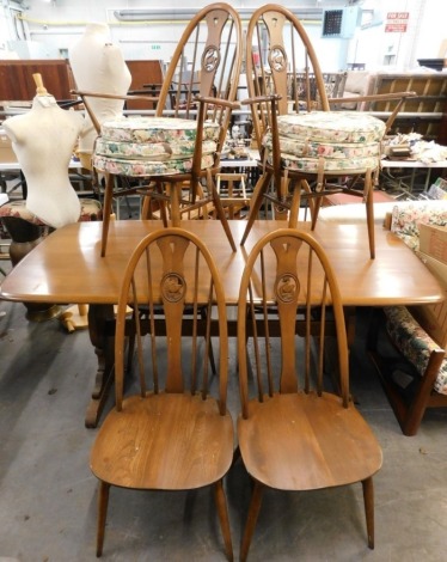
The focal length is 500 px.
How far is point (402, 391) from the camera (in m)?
2.032
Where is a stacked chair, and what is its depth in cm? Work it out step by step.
Position in the image: (306, 126)
Edge pixels: (261, 8), (373, 257)
Apparent span = sqrt((373 - 261)^2 + (257 - 8)^2) = 273 px
Real span ≈ 100.2 cm
Distance = focal length * real span / apparent span = 500 * 100.2 / 273 = 183.5 cm
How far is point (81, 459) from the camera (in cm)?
181.9
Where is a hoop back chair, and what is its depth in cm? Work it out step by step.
Position in the image: (295, 379)
Edge pixels: (281, 228), (369, 547)
Apparent span = sqrt((369 - 281)^2 + (547 - 228)^2) = 331 px
Real span ≈ 104.8 cm
Distance = focal length * real span / apparent span = 500 * 104.8 / 331 = 158.3 cm
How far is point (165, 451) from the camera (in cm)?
144.4
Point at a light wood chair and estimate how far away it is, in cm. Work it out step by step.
Position in the image: (167, 378)
Edge pixels: (175, 230), (187, 555)
Apparent span = sqrt((187 - 175)^2 + (555 - 230)^2) = 325 px
Real span ≈ 103.2 cm
Distance = focal length * real span / apparent span = 500 * 103.2 / 325 = 158.8 cm
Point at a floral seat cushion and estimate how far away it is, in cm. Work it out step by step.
Position in the image: (153, 146)
Edge pixels: (95, 150), (216, 141)
Apparent span = sqrt((216 - 95)^2 + (150 - 141)^2) = 121 px
Real span ≈ 40.9 cm
Distance = focal length * real span / apparent span = 500 * 40.9 / 121 = 169.0 cm
